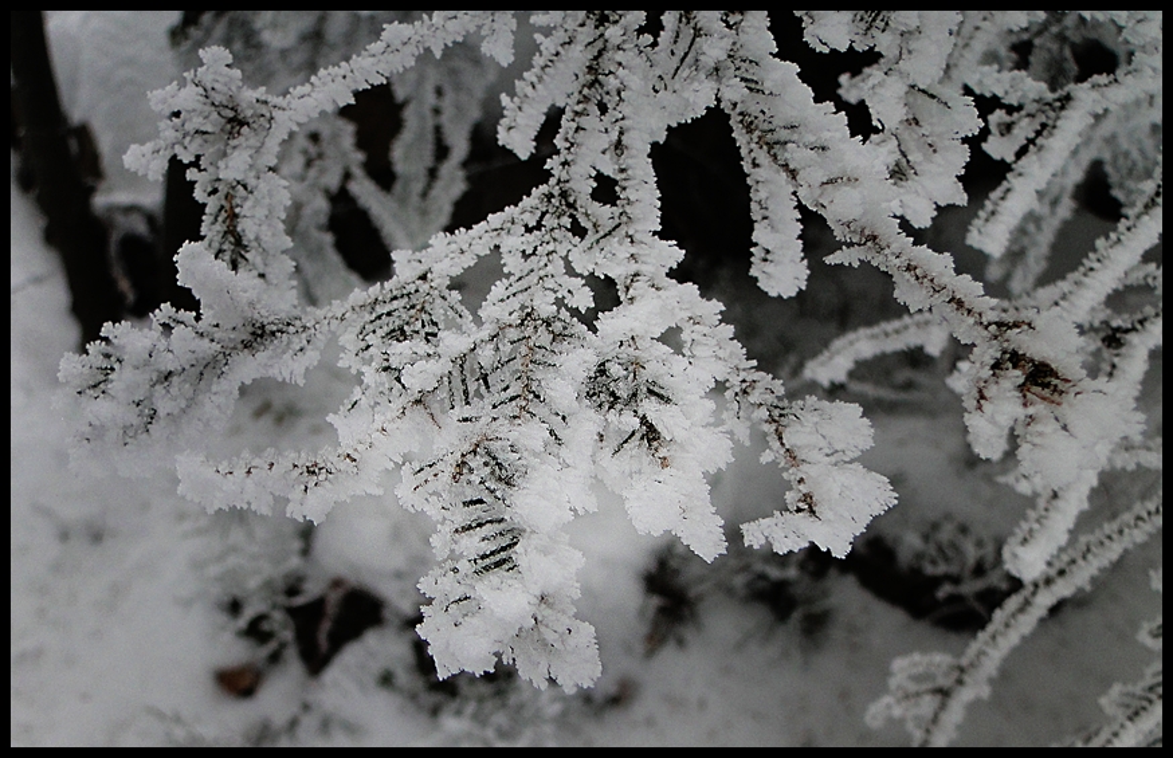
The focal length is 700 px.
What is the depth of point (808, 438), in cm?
21.5
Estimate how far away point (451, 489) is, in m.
0.207
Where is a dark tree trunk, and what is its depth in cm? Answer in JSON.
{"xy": [62, 180], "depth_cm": 55.9}
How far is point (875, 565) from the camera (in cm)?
62.3
